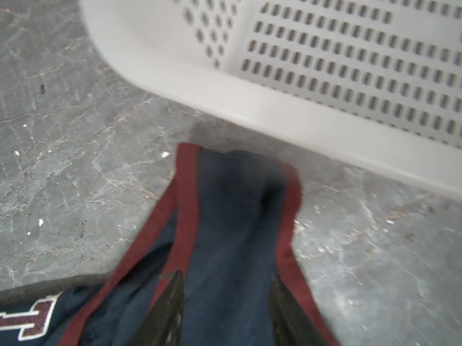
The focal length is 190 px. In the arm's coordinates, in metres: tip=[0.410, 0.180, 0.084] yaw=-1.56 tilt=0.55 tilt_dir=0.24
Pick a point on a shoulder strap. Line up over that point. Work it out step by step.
Shoulder strap: at (232, 210)
Where the gripper would land: (237, 242)
Gap right in the picture ≈ -0.005 m
Gap up in the picture ≈ 0.025 m
Picture right, in the arm's axes = (cos(yaw), sin(yaw)) = (cos(-1.56), sin(-1.56)) = (0.011, -1.000)
Picture up, in the arm's axes = (-sin(yaw), cos(yaw)) = (1.000, 0.011)
Move = gap right · picture right + gap up · picture up = -0.005 · (0.011, -1.000) + 0.025 · (1.000, 0.011) = (0.025, 0.005) m
Goal = tip + move = (0.410, 0.180) + (0.025, 0.005) = (0.435, 0.185) m
Distance to move = √(0.025² + 0.005²) = 0.025 m
Lined up before the move (within 0.02 m)? 0.025 ≥ 0.02, so no
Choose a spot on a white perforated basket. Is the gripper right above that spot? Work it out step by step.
White perforated basket: at (351, 89)
Where the gripper would land: (237, 242)
Gap right in the picture ≈ 0.094 m
Gap up in the picture ≈ 0.118 m
Picture right, in the arm's axes = (cos(yaw), sin(yaw)) = (cos(-1.56), sin(-1.56)) = (0.011, -1.000)
Picture up, in the arm's axes = (-sin(yaw), cos(yaw)) = (1.000, 0.011)
Move = gap right · picture right + gap up · picture up = 0.094 · (0.011, -1.000) + 0.118 · (1.000, 0.011) = (0.119, -0.093) m
Goal = tip + move = (0.410, 0.180) + (0.119, -0.093) = (0.529, 0.087) m
Distance to move = √(0.119² + (-0.093)²) = 0.151 m
Lined up (within 0.02 m)? 0.151 ≥ 0.02, so no
